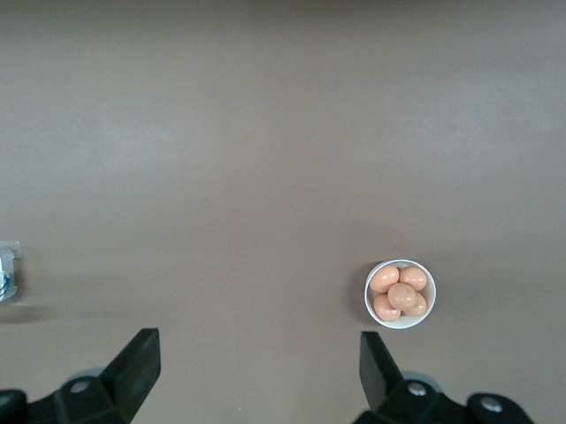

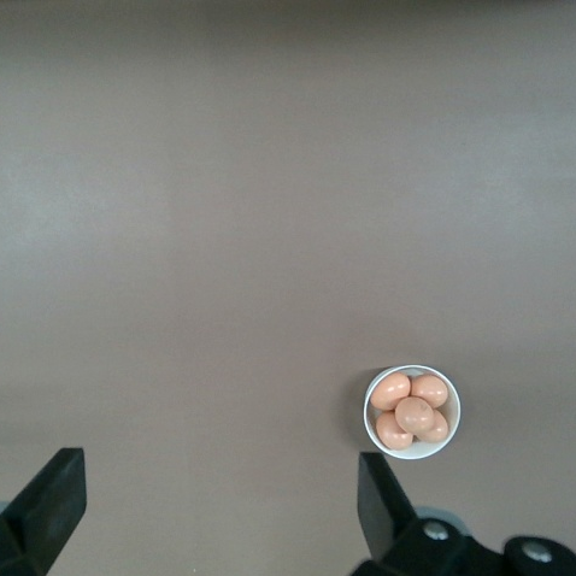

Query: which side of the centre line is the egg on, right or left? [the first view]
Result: Right
